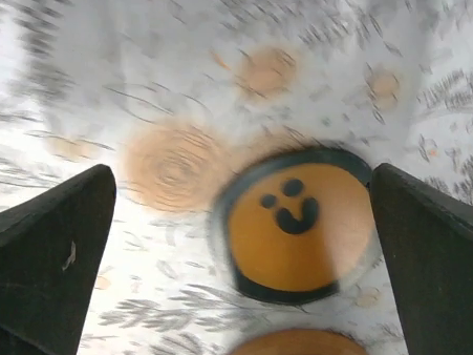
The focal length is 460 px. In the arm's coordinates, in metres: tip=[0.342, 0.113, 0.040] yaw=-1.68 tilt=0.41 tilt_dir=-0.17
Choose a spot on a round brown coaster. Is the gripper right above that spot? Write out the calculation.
Round brown coaster: pixel (291, 343)
Where the gripper would land: (240, 126)
Offset right in the image ≈ 0.025 m
Offset up in the image ≈ -0.129 m
Image right, in the arm's axes = (cos(yaw), sin(yaw)) = (cos(-1.68), sin(-1.68)) = (-0.109, -0.994)
Image up, in the arm's axes = (-sin(yaw), cos(yaw)) = (0.994, -0.109)
Move = offset right · image right + offset up · image up = 0.025 · (-0.109, -0.994) + (-0.129) · (0.994, -0.109) = (-0.131, -0.011) m
Goal = tip + move = (0.342, 0.113) + (-0.131, -0.011) = (0.211, 0.102) m
Distance to move = √((-0.131)² + (-0.011)²) = 0.131 m
Lined up (within 0.02 m)? 0.131 ≥ 0.02, so no
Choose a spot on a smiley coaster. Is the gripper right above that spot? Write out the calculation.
Smiley coaster: pixel (294, 212)
Where the gripper would land: (240, 126)
Offset right in the image ≈ 0.023 m
Offset up in the image ≈ -0.044 m
Image right, in the arm's axes = (cos(yaw), sin(yaw)) = (cos(-1.68), sin(-1.68)) = (-0.109, -0.994)
Image up, in the arm's axes = (-sin(yaw), cos(yaw)) = (0.994, -0.109)
Move = offset right · image right + offset up · image up = 0.023 · (-0.109, -0.994) + (-0.044) · (0.994, -0.109) = (-0.046, -0.018) m
Goal = tip + move = (0.342, 0.113) + (-0.046, -0.018) = (0.296, 0.095) m
Distance to move = √((-0.046)² + (-0.018)²) = 0.049 m
Lined up (within 0.02 m)? 0.049 ≥ 0.02, so no
